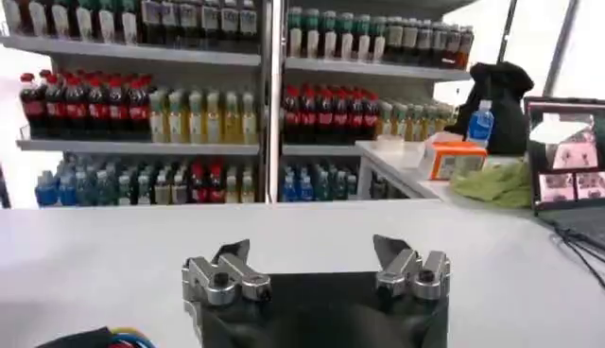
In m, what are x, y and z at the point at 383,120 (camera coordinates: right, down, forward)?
(0.353, -0.272, 1.432)

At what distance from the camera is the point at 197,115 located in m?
1.27

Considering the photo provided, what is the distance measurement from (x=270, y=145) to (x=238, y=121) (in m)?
0.19

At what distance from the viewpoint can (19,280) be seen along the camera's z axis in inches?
14.00

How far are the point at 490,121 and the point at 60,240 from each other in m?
1.07

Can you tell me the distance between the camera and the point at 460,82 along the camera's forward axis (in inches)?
68.03

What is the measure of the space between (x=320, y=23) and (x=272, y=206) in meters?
0.99

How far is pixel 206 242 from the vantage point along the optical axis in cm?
46.1

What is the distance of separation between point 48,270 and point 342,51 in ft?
4.12

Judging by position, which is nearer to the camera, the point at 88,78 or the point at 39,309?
the point at 39,309

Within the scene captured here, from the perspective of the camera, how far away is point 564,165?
65.1cm

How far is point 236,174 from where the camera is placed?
4.807 feet

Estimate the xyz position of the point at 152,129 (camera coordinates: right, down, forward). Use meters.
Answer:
(-0.618, -0.205, 1.253)

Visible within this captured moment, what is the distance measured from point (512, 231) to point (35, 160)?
2.33 meters

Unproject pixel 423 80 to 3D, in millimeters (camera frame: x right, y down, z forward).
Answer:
(657, -557, 1752)

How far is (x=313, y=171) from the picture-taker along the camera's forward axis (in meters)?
1.52

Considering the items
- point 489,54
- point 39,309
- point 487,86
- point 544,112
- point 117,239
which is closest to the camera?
point 39,309

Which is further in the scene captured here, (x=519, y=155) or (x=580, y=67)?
(x=580, y=67)

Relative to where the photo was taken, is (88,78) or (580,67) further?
(580,67)

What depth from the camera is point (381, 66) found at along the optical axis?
1.34 m

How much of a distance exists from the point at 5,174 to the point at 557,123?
255.5 centimetres

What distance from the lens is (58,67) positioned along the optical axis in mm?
1406

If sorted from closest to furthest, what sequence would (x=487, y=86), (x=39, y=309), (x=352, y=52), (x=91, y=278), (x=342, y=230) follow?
(x=39, y=309)
(x=91, y=278)
(x=342, y=230)
(x=487, y=86)
(x=352, y=52)
